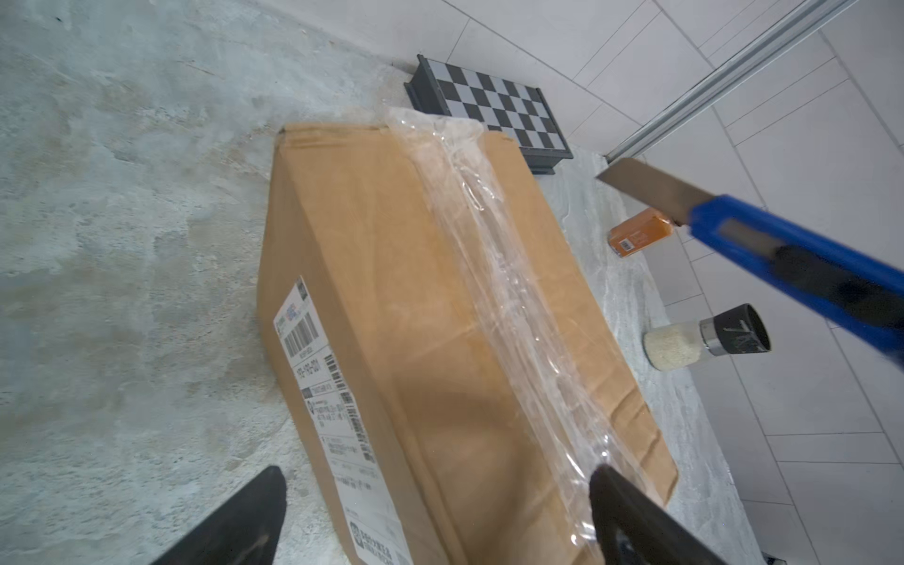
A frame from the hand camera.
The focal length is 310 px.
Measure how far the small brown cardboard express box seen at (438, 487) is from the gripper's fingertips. 0.4 centimetres
